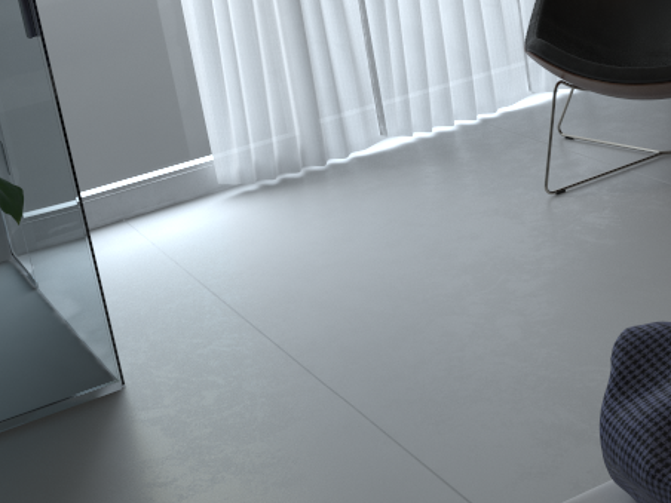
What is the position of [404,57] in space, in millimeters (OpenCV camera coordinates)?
(236, -665, 4440)

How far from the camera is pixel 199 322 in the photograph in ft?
11.0

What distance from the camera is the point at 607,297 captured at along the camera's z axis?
3.08m

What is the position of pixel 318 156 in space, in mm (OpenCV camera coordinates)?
(-57, -319, 4390)

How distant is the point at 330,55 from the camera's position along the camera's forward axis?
14.2 ft

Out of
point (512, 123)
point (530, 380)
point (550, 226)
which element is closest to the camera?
point (530, 380)

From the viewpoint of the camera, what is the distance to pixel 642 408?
57.1 inches

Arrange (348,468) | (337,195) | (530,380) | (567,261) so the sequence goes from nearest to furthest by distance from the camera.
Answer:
(348,468) < (530,380) < (567,261) < (337,195)

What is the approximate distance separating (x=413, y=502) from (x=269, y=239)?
1.55 meters

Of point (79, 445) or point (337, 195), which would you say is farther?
point (337, 195)

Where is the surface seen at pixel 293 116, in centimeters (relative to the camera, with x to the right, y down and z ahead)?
(-14, -45, 434)

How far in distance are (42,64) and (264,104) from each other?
4.92ft

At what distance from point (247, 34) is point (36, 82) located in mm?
1455

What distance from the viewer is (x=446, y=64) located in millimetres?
4503

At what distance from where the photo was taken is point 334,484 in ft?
8.28

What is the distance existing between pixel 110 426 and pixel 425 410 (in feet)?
2.29

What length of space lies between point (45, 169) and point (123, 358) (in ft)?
1.91

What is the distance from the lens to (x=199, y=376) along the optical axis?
3.07 metres

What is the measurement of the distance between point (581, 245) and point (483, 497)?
46.2 inches

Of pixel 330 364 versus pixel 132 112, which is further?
pixel 132 112

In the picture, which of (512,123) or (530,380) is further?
(512,123)

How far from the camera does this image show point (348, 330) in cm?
316

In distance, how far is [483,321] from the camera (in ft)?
10.1
